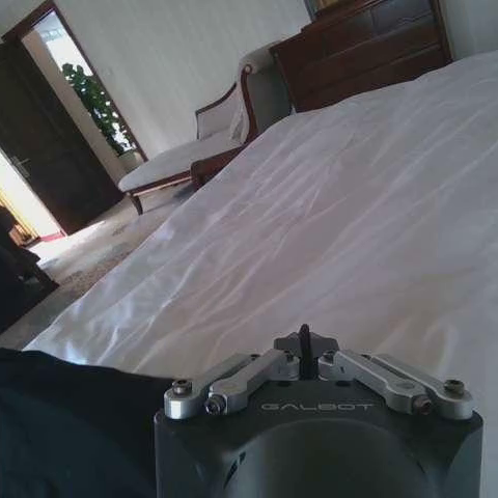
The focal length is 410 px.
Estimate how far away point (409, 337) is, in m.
0.42
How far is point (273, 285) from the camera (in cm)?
59.6
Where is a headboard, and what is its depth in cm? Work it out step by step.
Pixel: (369, 44)
Opposite edges: (281, 70), (442, 21)
Apparent size = sqrt((442 - 281)^2 + (70 - 21)^2) = 168 px
Actual size ≈ 110.1 cm
Depth = focal length * actual size / apparent size = 410 * 110.1 / 168 = 268.7 cm
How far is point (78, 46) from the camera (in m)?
3.95
